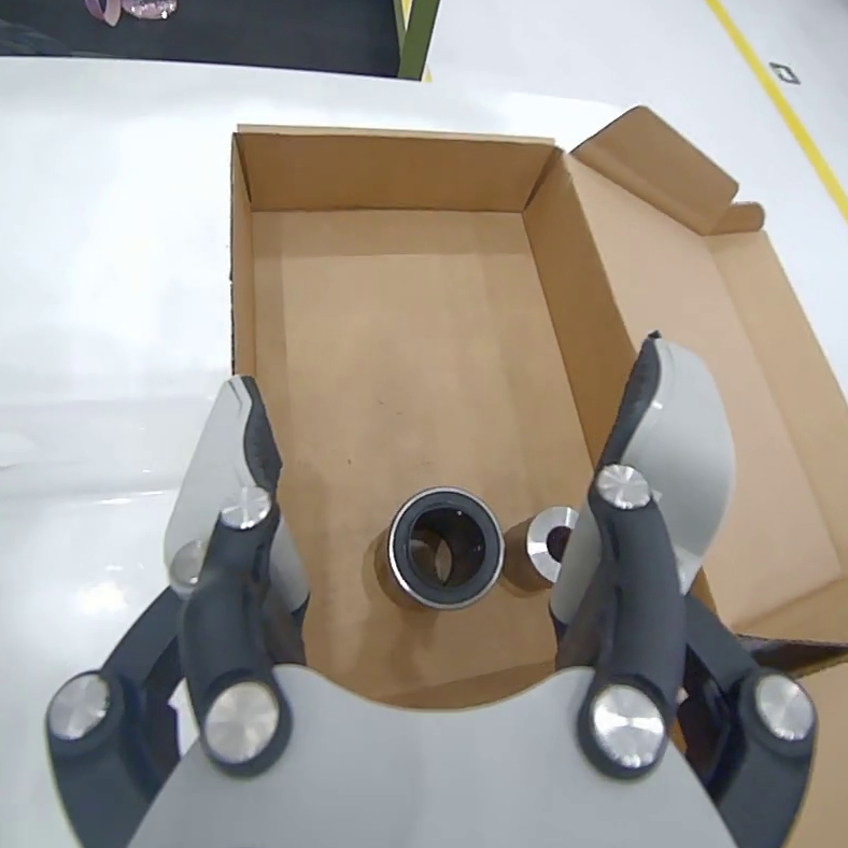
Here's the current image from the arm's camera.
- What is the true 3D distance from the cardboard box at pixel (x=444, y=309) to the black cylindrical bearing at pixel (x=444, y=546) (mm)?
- Approximately 160 mm.
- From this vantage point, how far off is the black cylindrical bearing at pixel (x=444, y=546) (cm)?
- Maybe 26.6 cm.
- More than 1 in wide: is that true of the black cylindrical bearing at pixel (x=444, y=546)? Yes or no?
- Yes
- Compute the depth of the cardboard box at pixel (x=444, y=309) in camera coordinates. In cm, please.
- I'd estimate 35.5 cm.
